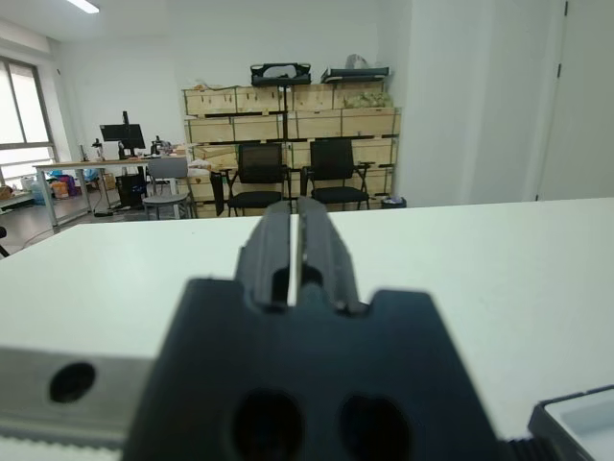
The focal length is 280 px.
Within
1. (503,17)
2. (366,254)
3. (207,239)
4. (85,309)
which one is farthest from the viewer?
(503,17)

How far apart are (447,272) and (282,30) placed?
11.498 feet

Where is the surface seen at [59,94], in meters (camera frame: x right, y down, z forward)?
(-3.153, -1.857, 3.740)

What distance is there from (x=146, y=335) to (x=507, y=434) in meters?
0.304

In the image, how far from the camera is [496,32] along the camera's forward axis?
231.3cm

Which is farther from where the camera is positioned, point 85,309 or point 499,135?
point 499,135

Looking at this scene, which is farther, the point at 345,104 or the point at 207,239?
the point at 345,104

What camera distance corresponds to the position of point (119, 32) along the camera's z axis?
3.479 metres

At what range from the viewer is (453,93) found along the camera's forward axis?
2.547 meters

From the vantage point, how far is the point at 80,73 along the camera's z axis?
3650mm

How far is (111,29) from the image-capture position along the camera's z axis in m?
3.458

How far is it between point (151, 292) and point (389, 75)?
329.0cm

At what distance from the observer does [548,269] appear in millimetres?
373

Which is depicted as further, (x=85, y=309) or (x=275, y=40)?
(x=275, y=40)

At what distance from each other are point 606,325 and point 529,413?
16.5 centimetres

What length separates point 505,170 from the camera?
8.624 feet

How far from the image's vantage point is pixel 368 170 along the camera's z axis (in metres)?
3.026

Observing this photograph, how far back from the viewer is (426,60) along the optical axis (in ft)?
8.266

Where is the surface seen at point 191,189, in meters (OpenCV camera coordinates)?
(-1.009, -0.424, 2.810)

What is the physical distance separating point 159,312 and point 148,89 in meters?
4.258

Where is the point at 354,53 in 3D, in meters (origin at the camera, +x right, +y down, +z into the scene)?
(0.689, -2.003, 3.158)

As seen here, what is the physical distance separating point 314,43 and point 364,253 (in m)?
3.391

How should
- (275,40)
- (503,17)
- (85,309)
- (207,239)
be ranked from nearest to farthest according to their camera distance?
1. (85,309)
2. (207,239)
3. (503,17)
4. (275,40)
